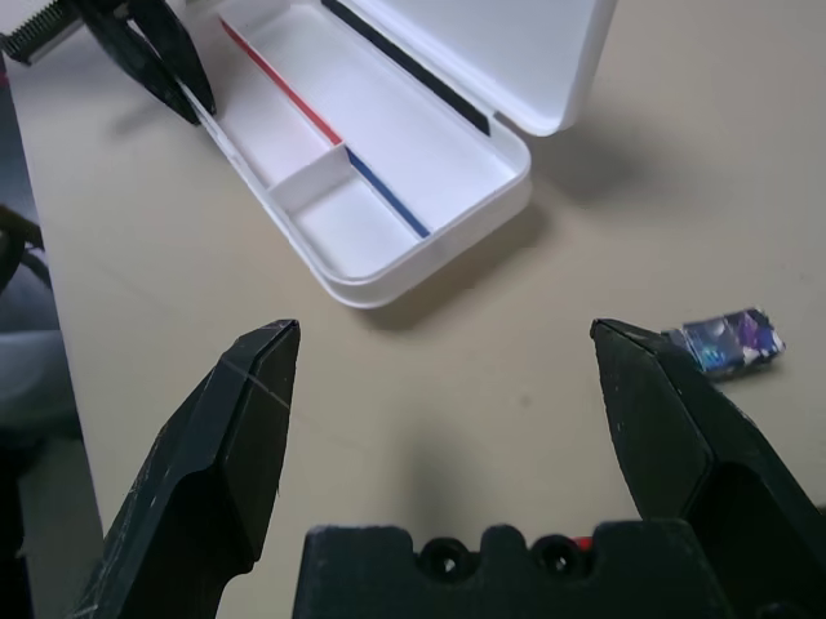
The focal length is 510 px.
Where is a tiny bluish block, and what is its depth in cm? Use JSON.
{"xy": [732, 341], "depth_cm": 14.5}
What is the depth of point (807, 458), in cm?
12.9
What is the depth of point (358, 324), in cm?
17.8
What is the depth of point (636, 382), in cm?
9.8
